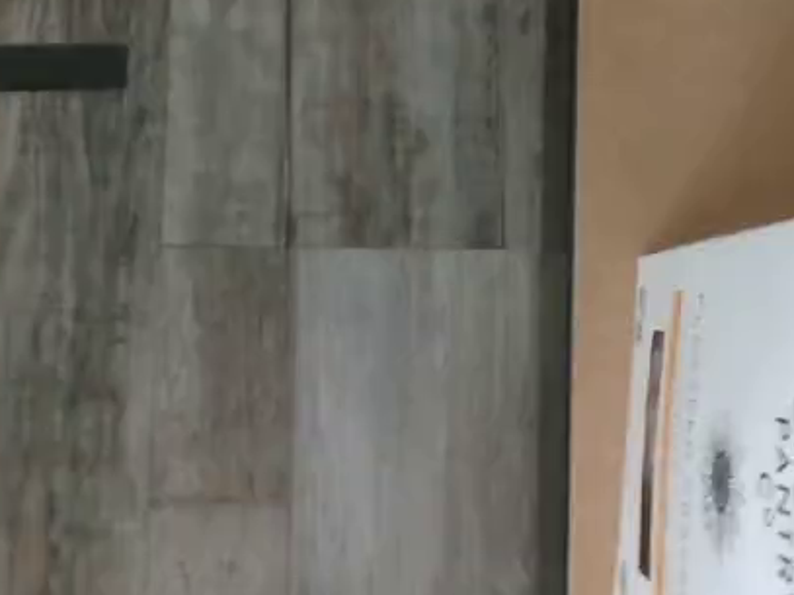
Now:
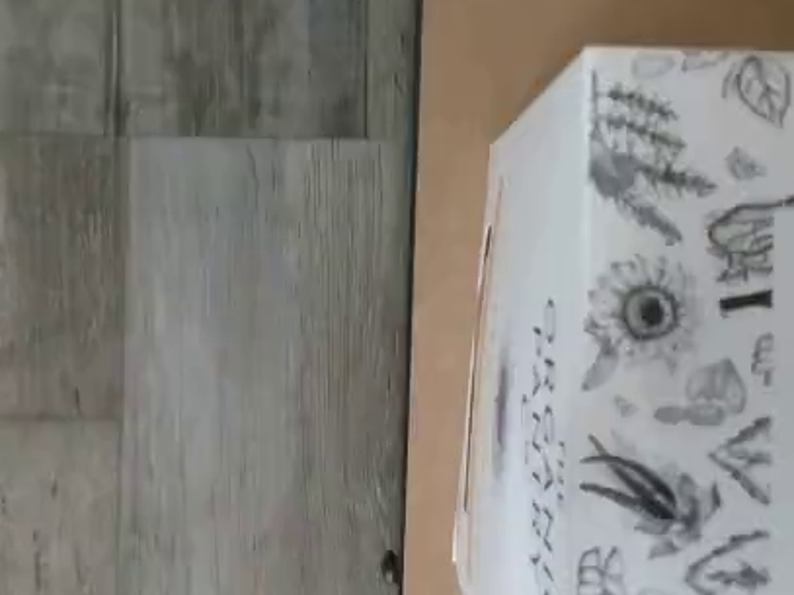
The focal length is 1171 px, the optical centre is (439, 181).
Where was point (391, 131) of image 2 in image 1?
[525, 242]
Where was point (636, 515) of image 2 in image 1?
out of view
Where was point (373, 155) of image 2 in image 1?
[510, 263]
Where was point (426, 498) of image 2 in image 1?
[588, 570]
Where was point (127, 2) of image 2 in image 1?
[297, 132]
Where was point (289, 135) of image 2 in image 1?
[437, 246]
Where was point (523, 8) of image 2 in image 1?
[664, 142]
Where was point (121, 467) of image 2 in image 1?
[291, 545]
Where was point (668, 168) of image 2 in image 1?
out of view
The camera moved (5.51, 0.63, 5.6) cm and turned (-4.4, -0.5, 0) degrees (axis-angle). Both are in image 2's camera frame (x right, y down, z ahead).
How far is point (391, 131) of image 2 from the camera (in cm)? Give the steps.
In image 1: (525, 242)
Lens distortion: small
Without the rotation = (525, 242) rotated by (4.4, 0.5, 0) degrees = (535, 152)
Parallax in x = 535 - 391 = 144 px
Pixels from centre = 535 - 439 = 96 px
Depth = (focal length × move right - pixels from centre × move ahead) / parallax = (1171 × 5.51 - 96 × 5.6) / 144 = (6452.21 - 537.6) / 144 = 5914.61 / 144 = 41.1 cm
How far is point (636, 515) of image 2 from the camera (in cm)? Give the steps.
In image 1: out of view, so can't triangulate
Depth by eye ≈ 15.1 cm
